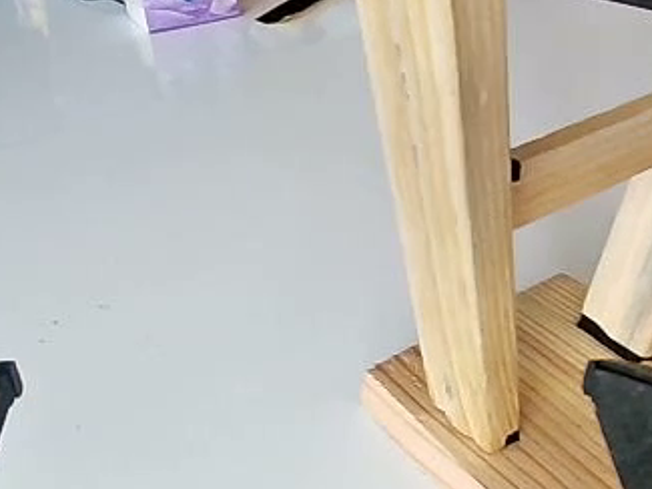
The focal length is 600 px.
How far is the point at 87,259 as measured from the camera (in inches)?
15.80

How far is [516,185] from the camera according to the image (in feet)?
0.647

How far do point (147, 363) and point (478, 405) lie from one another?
17.8cm

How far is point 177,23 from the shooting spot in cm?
76.6

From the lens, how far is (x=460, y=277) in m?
0.206

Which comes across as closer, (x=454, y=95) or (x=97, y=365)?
(x=454, y=95)

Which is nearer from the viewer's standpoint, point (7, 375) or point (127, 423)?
point (7, 375)

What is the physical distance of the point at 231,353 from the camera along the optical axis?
32.8 cm

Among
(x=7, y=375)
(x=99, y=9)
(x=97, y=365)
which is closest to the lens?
(x=7, y=375)

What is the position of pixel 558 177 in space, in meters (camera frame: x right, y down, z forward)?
(0.073, -0.020, 0.204)

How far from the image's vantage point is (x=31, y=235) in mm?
425

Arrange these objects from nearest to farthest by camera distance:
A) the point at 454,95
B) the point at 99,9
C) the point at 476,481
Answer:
the point at 454,95 < the point at 476,481 < the point at 99,9

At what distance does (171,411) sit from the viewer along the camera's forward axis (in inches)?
11.54

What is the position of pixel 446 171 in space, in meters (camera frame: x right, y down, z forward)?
(0.034, -0.020, 0.183)

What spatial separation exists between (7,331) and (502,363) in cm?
27.7

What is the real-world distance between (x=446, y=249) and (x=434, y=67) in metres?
0.060

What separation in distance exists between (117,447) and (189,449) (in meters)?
0.035

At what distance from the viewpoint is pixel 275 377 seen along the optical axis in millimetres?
314

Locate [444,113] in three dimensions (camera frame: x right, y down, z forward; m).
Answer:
(0.031, -0.034, 0.171)

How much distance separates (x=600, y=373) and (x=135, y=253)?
358mm

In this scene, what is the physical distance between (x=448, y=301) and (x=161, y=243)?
9.99 inches

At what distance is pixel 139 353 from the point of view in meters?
0.328
